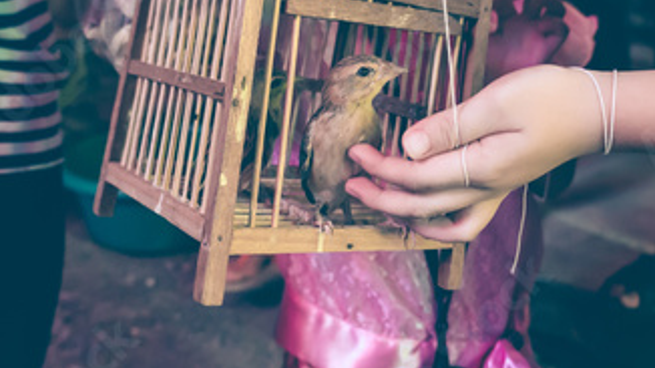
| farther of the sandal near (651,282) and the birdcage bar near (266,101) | The sandal |
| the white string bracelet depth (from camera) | 42.3 cm |
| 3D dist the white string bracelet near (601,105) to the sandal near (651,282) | 62.1 cm |
